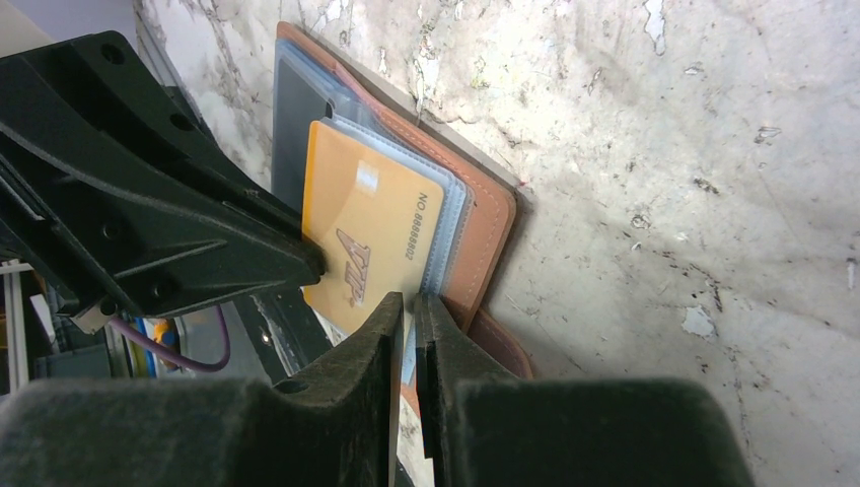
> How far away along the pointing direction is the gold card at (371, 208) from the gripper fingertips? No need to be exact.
~23 mm
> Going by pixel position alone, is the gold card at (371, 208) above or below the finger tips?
above
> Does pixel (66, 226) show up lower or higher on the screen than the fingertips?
higher
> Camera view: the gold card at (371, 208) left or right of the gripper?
left
